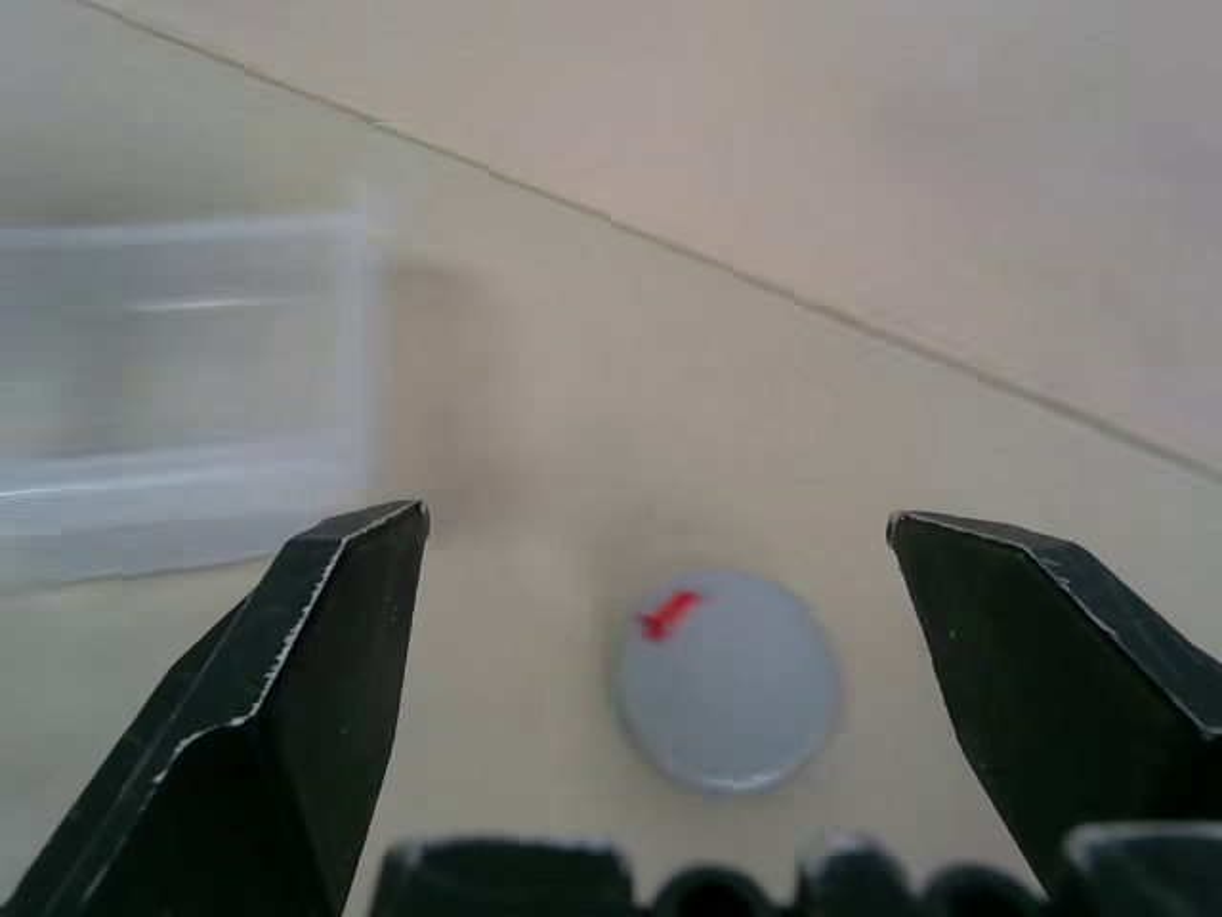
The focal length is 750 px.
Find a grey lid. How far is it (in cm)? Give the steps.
Pixel: (726, 675)
Opposite edges: (653, 590), (798, 768)
Size in the image = sqrt((798 - 653)^2 + (768 - 590)^2) = 230 px
True size: about 4.7 cm
Depth = focal length * true size / size in the image = 750 * 4.7 / 230 = 15.3 cm
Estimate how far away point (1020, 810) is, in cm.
7.6
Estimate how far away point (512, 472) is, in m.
0.190
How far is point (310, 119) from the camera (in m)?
0.275
